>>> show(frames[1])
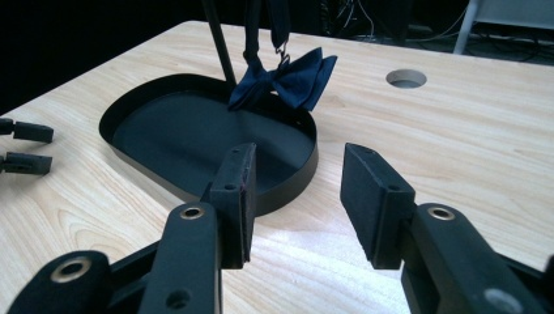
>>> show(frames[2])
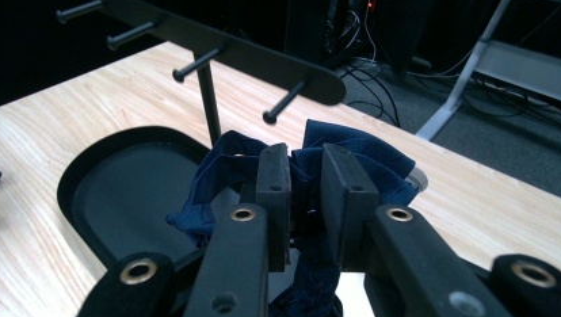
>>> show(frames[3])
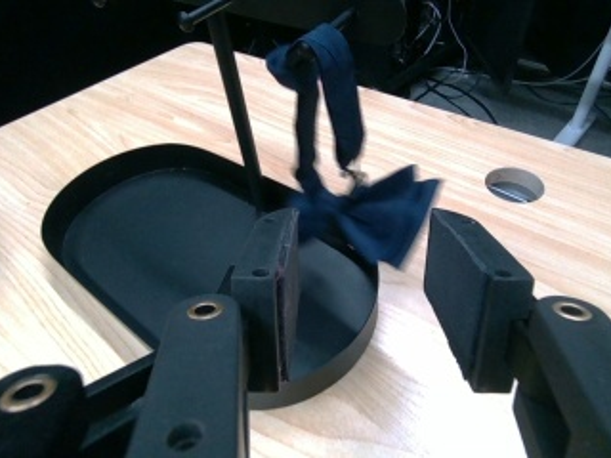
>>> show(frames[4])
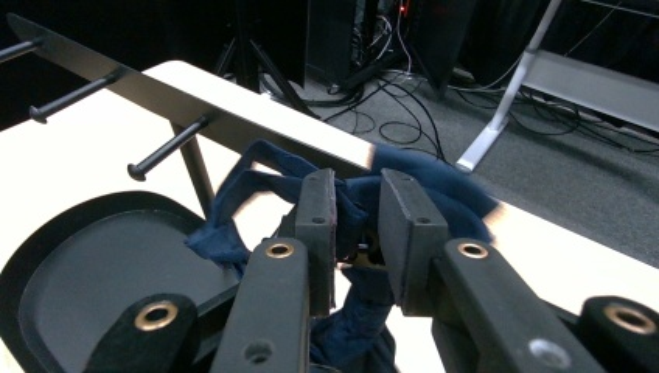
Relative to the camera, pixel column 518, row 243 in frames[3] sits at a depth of 309 mm.
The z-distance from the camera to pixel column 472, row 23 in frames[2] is 1544 mm.
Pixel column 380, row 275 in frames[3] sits 302 mm from the camera.
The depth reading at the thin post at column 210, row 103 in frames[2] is 262 mm.
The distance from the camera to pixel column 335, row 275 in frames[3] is 304 mm.
